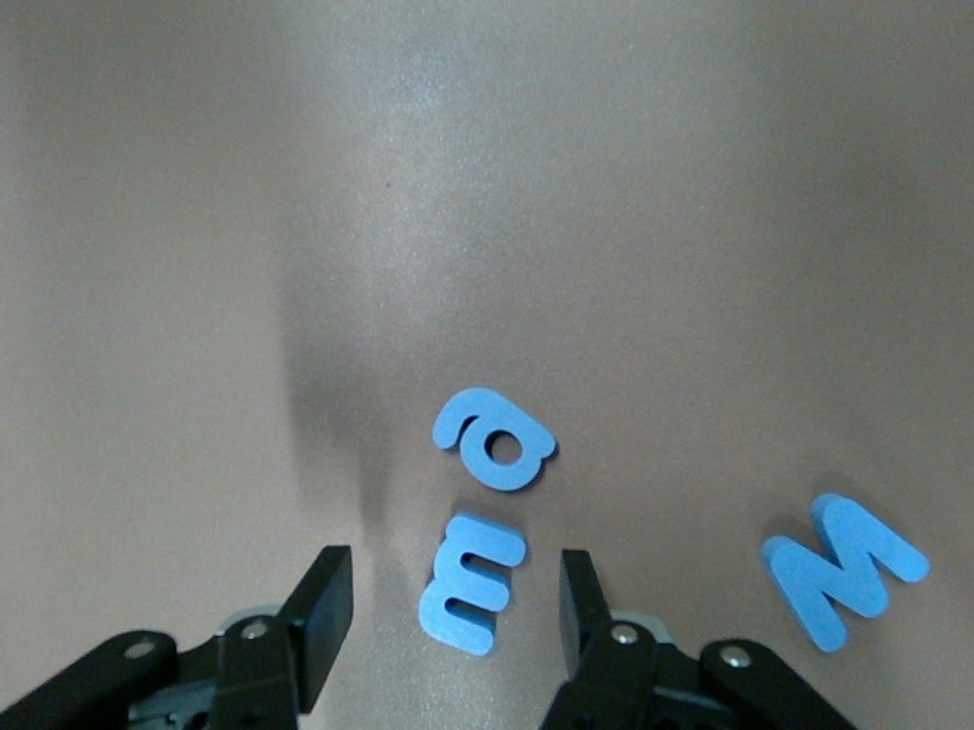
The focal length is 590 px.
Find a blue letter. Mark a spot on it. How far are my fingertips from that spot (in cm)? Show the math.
Where the fingertips would meet: pixel (454, 594), depth ≈ 16.4 cm
Blue letter: pixel (854, 539), depth ≈ 16.4 cm
Ahead = object depth − fingertip depth = 16.4 − 16.4 = 0.0 cm
Right of the fingertips ≈ 11.2 cm
Down from the fingertips ≈ -1.5 cm
Straight-line distance = √(ahead² + right² + down²) = √(0.0² + 11.2² + (-1.5)²) = 11.3 cm
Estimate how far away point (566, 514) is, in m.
0.18
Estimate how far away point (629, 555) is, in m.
0.17
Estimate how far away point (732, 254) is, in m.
0.18
